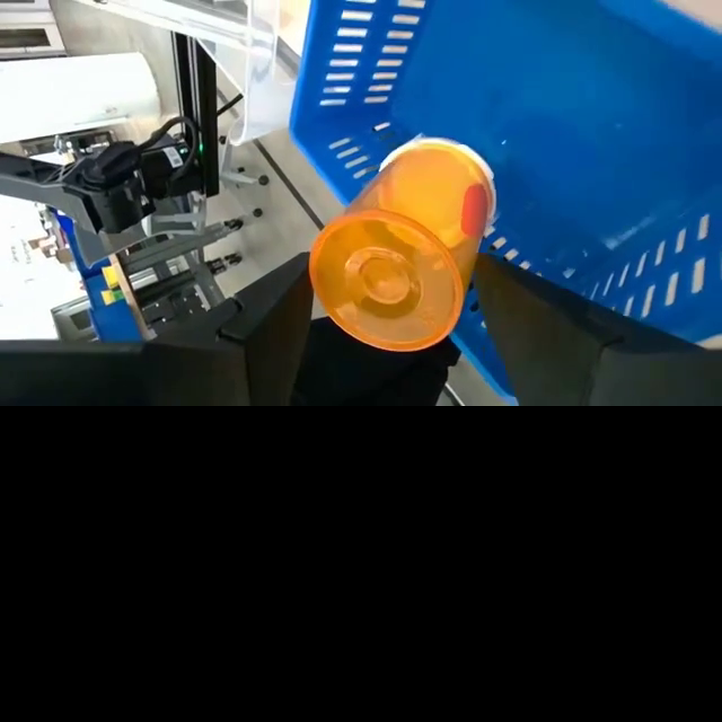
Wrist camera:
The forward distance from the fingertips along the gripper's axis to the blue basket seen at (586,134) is thirty-seven millimetres.
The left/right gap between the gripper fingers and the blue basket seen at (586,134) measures seventy-two millimetres right.
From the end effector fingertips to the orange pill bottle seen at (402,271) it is sixteen millimetres.
